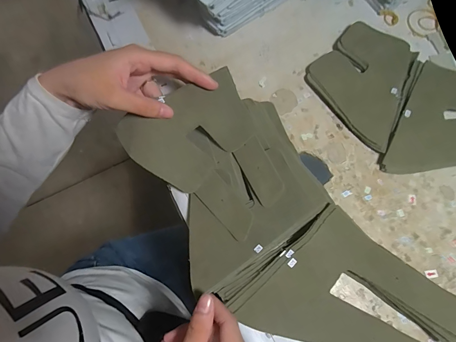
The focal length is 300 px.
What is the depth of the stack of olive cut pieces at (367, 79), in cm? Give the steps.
Edge pixels: (306, 67), (386, 149)
True size ~ 13.4 cm
Size in the image = sqrt((386 - 306)**2 + (149 - 67)**2) = 115 px
Depth = focal length * true size / size in the image = 300 * 13.4 / 115 = 35.0 cm
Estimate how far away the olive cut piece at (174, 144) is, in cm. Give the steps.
Edge pixels: (129, 156), (240, 99)
True size ~ 12.6 cm
Size in the image = sqrt((240 - 129)**2 + (156 - 99)**2) = 125 px
Depth = focal length * true size / size in the image = 300 * 12.6 / 125 = 30.2 cm
